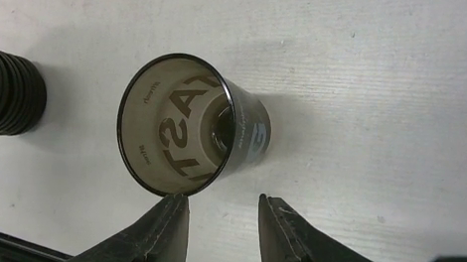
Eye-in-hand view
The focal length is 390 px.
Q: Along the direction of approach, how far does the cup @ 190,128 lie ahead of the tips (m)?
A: Around 0.124 metres forward.
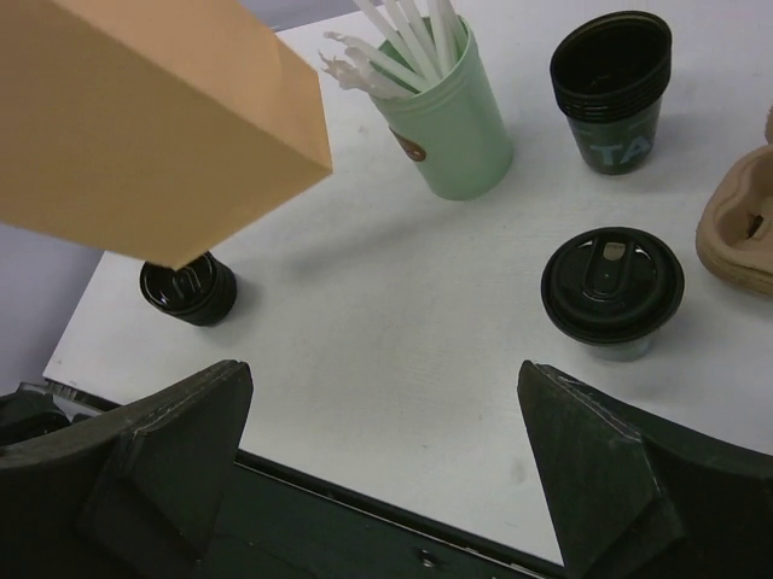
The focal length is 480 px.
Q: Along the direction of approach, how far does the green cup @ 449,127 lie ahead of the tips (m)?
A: Around 0.316 metres forward.
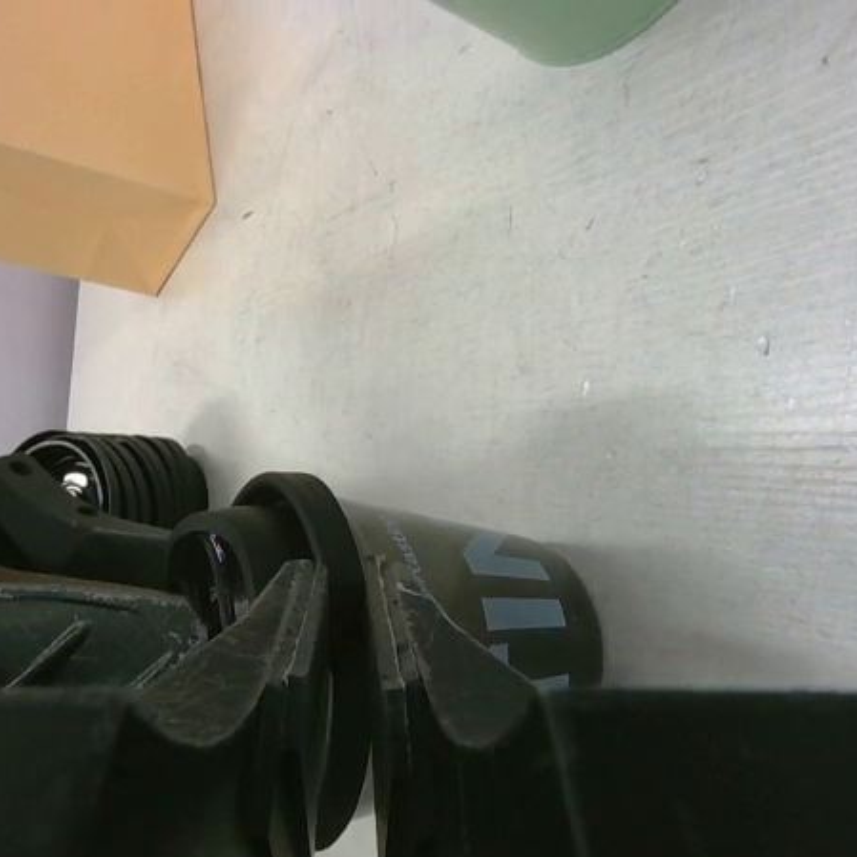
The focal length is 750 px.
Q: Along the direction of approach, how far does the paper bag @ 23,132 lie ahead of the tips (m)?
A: Around 0.337 metres forward.
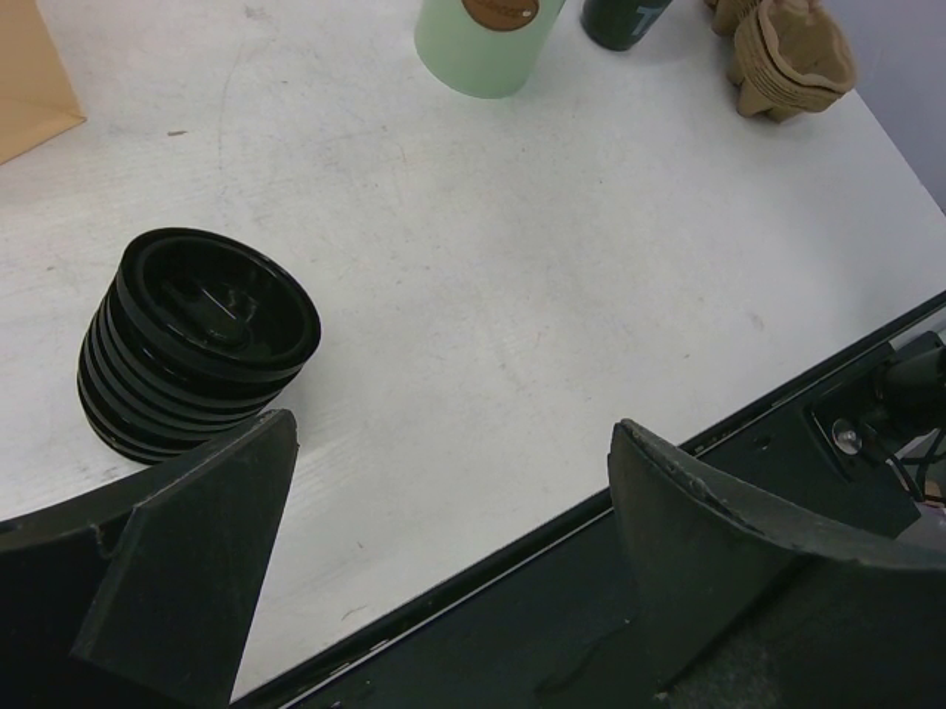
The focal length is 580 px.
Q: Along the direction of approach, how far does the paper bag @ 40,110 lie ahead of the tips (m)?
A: Around 0.255 metres forward.
